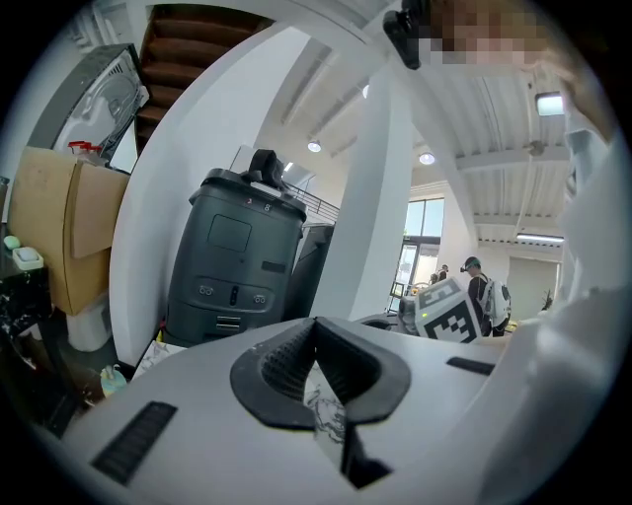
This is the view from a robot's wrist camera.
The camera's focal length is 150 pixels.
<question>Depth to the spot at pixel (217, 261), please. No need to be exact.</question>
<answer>21 inches.</answer>
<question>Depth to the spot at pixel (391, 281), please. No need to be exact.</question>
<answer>22 inches.</answer>
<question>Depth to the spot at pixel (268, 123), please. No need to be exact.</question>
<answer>163 inches.</answer>
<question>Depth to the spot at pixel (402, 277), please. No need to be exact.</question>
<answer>198 inches.</answer>
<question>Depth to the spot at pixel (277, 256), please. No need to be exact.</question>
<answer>26 inches.</answer>
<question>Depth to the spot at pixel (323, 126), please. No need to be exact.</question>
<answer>167 inches.</answer>
